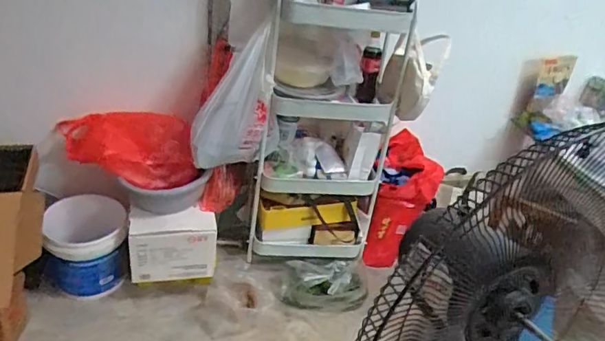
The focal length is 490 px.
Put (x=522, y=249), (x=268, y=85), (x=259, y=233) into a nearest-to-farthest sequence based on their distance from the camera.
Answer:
(x=522, y=249), (x=268, y=85), (x=259, y=233)

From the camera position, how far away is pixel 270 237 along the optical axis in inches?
67.26

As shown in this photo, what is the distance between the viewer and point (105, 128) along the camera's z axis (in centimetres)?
151.6

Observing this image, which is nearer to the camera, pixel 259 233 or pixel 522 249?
pixel 522 249

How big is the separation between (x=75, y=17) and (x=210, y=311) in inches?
38.68

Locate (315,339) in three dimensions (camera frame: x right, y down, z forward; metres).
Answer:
(0.042, 0.554, 1.602)

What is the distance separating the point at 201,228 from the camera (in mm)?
1507

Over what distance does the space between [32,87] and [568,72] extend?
1890 millimetres

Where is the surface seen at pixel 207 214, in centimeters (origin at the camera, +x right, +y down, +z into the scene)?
(-29.6, 13.9, 153.1)

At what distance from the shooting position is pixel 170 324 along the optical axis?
1.54 meters

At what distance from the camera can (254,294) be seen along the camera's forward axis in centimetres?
155.6

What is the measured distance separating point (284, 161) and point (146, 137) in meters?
0.44

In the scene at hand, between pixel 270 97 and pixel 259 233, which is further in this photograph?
pixel 259 233

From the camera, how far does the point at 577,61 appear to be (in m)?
1.88

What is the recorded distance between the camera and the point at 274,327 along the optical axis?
157.4 centimetres

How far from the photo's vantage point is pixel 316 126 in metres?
1.52

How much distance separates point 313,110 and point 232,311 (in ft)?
2.23

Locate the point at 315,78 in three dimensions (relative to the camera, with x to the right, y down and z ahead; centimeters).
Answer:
(3.8, -27.8, 147.2)

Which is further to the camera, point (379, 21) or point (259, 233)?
point (259, 233)

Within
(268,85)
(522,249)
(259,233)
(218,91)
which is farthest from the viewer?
(259,233)

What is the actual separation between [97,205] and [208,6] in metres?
0.70

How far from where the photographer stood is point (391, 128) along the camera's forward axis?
5.232ft

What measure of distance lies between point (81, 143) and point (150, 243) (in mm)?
381
